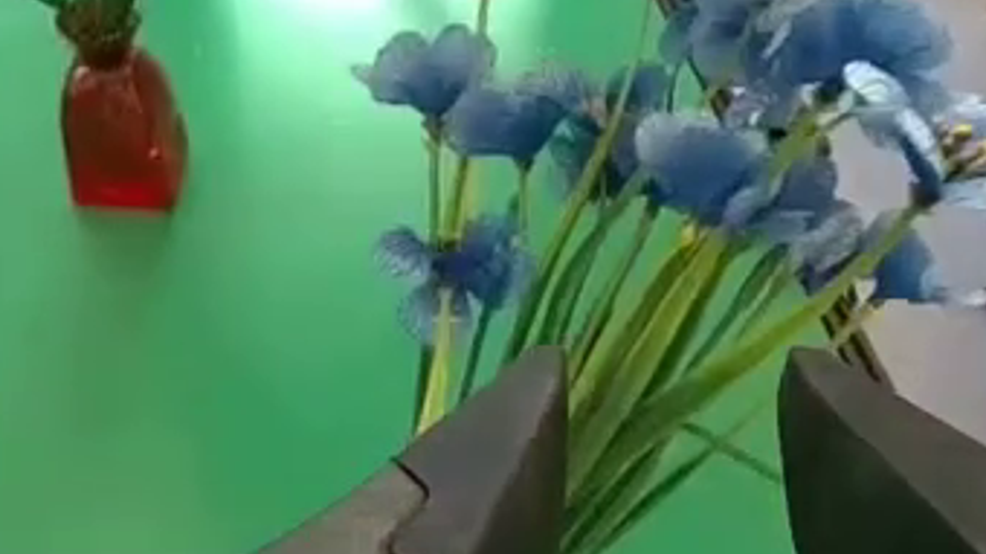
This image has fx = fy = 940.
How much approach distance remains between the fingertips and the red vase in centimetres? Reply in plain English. To be level with the red vase, the gripper must still advance 35.2 cm.
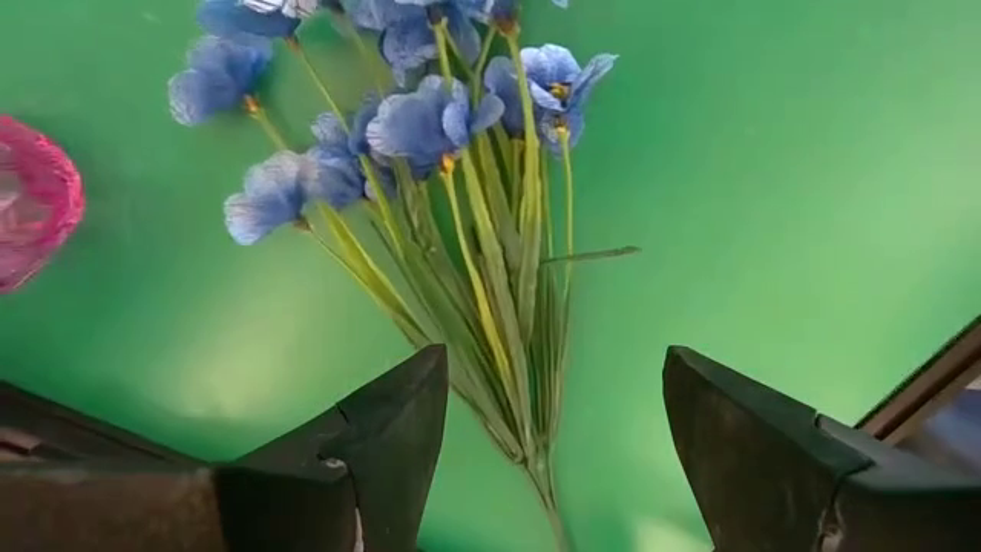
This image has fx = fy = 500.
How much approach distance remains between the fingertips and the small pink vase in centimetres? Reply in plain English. To be level with the small pink vase, the gripper must still advance 5.0 cm.
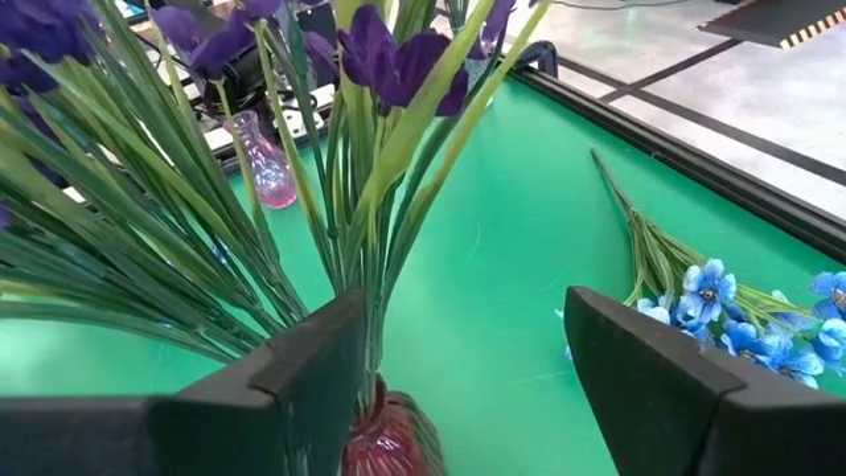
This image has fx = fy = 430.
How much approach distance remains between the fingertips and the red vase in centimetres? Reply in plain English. To be level with the red vase, the gripper must still advance 6.7 cm.
